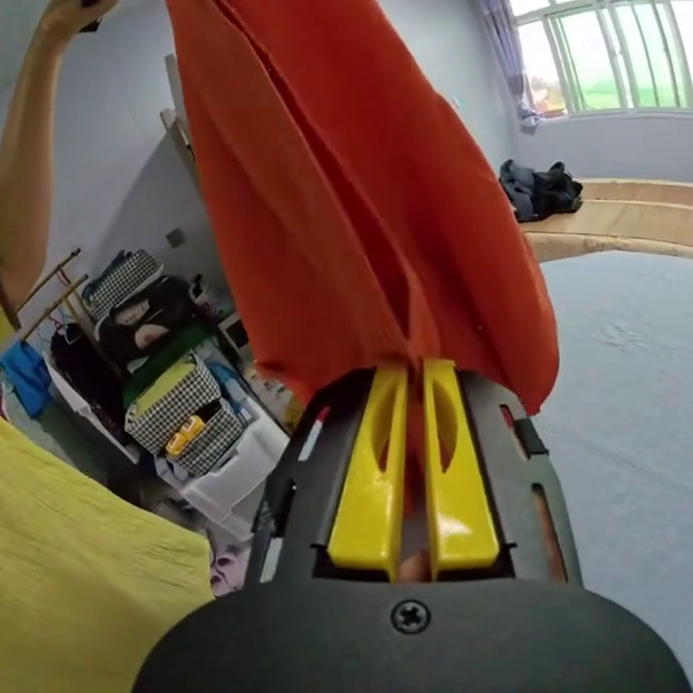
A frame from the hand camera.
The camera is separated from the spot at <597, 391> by 54 cm.
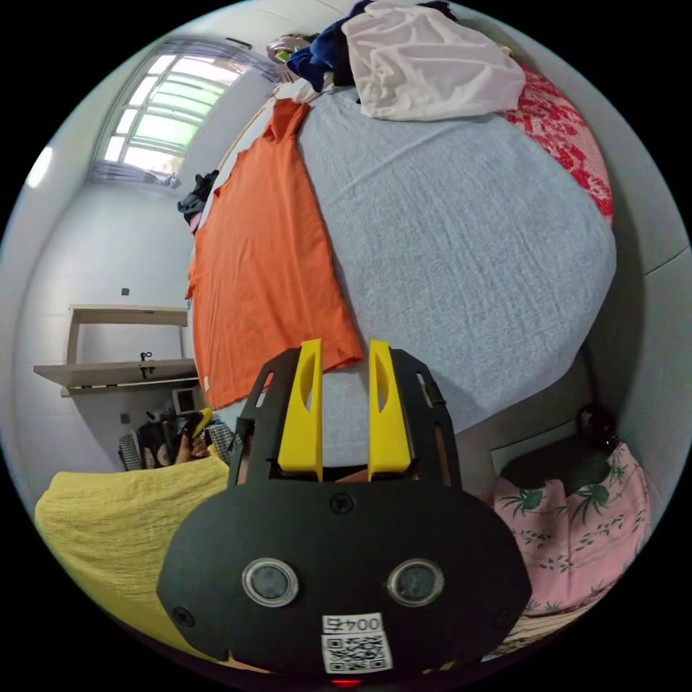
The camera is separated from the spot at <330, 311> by 27 cm.
